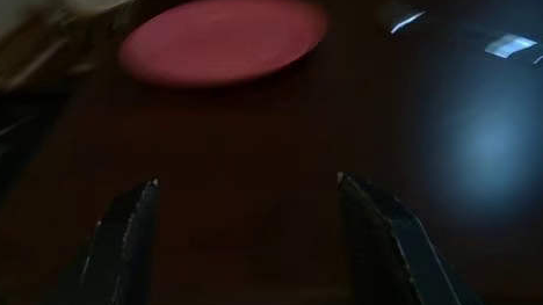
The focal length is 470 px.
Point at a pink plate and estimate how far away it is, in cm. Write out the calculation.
Position in the image: (280, 24)
Edges: (120, 58), (327, 21)
Apparent span = sqrt((327 - 120)^2 + (58 - 21)^2) = 210 px
True span: about 22.8 cm
Distance = focal length * true span / apparent span = 470 * 22.8 / 210 = 51.0 cm
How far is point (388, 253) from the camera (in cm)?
8.0
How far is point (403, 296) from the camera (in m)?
0.073
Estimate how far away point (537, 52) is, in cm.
39.4
